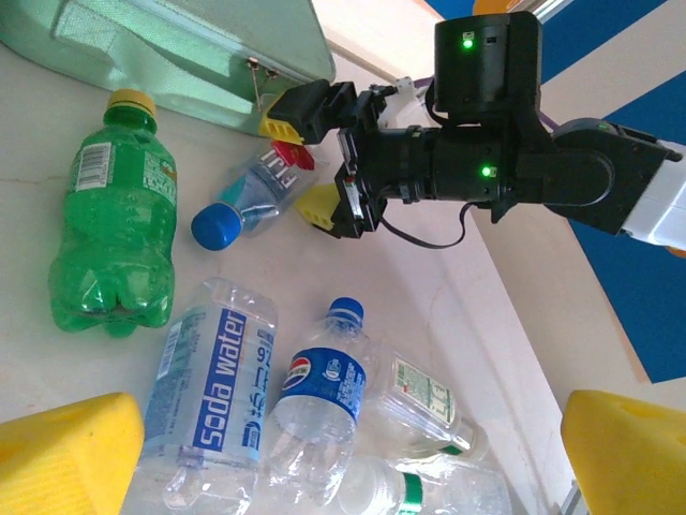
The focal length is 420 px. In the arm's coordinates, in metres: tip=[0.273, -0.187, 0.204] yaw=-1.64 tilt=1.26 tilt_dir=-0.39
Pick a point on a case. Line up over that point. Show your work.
Case: at (161, 54)
Spot straight below the gripper: (73, 508)
Offset right in the image ≈ -0.064 m (measured in the arm's xy plane; from this camera angle, the point appears right of the landing spot)
Offset up in the image ≈ 0.266 m
Image right, in the arm's axes = (cos(yaw), sin(yaw)) = (cos(-1.64), sin(-1.64)) = (-0.069, -0.998)
Image up, in the arm's axes = (-sin(yaw), cos(yaw)) = (0.998, -0.069)
Move = offset right · image right + offset up · image up = -0.064 · (-0.069, -0.998) + 0.266 · (0.998, -0.069) = (0.270, 0.046) m
Goal = tip + move = (0.273, -0.187) + (0.270, 0.046) = (0.543, -0.141) m
Distance to move = √(0.270² + 0.046²) = 0.274 m
Lined up before the move (within 0.02 m)? 0.274 ≥ 0.02, so no
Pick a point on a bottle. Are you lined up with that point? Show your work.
Bottle: at (255, 191)
Spot straight below the gripper: (73, 508)
Offset right in the image ≈ 0.040 m
Offset up in the image ≈ 0.217 m
Image right, in the arm's axes = (cos(yaw), sin(yaw)) = (cos(-1.64), sin(-1.64)) = (-0.069, -0.998)
Image up, in the arm's axes = (-sin(yaw), cos(yaw)) = (0.998, -0.069)
Move = offset right · image right + offset up · image up = 0.040 · (-0.069, -0.998) + 0.217 · (0.998, -0.069) = (0.214, -0.055) m
Goal = tip + move = (0.273, -0.187) + (0.214, -0.055) = (0.487, -0.242) m
Distance to move = √(0.214² + (-0.055)²) = 0.221 m
Lined up (within 0.02 m)? 0.221 ≥ 0.02, so no
